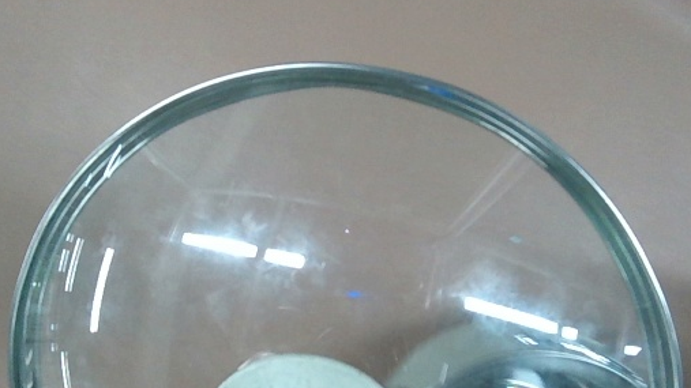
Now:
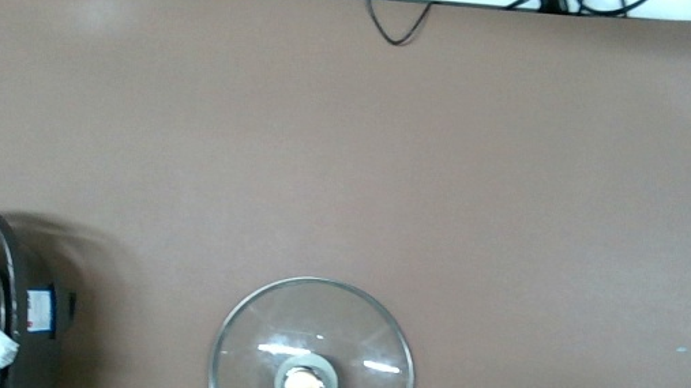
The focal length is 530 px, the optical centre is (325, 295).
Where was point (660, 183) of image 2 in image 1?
[524, 37]
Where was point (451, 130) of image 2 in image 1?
out of view
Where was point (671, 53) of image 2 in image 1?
out of view
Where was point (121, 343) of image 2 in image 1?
out of view
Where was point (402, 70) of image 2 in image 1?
out of view
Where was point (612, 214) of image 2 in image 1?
[463, 70]
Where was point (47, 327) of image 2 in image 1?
out of view
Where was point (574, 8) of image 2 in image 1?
out of view
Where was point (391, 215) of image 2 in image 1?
[207, 48]
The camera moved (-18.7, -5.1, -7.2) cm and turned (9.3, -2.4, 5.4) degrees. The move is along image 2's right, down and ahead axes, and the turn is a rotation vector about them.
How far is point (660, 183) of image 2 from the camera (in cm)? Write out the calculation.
Match in image 1: (524, 37)
Lens distortion: small
With the camera's turn undone = (524, 37) rotated by (-9.3, 2.4, -5.4) degrees = (516, 116)
Disparity in x = 516 - 660 = -144 px
Pixels from centre = 516 - 325 = 191 px
Depth = (focal length × move right - pixels from centre × move ahead) / disparity = (530 × (-18.7) - 191 × (-7.2)) / (-144) = (-9911 - (-1375.2)) / (-144) = -8535.8 / (-144) = 59.3 cm
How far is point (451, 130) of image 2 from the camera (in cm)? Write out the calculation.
Match in image 1: out of view, so can't triangulate
Depth by eye ≈ 61.0 cm
